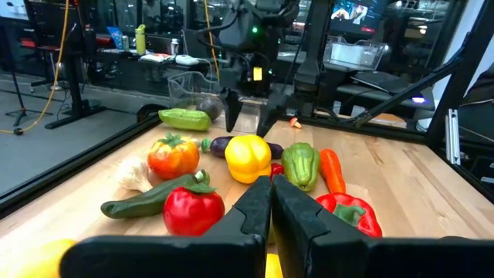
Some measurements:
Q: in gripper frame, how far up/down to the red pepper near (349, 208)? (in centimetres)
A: Down: 10.3 cm.
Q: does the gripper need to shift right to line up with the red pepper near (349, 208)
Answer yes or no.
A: Yes.
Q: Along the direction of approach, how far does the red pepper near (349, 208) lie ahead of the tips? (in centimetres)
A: About 13.1 cm.
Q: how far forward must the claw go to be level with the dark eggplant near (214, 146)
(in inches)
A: About 14.3 in.
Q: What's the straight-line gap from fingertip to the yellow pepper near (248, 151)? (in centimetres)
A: About 29.8 cm.
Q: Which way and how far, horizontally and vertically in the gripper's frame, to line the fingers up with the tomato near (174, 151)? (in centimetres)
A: Left: 12.9 cm, then down: 9.3 cm.
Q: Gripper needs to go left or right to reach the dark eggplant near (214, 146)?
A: Left.
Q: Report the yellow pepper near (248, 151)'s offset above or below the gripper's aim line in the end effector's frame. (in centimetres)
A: Down: 9.9 cm.
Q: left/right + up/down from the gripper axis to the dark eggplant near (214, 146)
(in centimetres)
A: Left: 7.9 cm, then down: 12.1 cm.
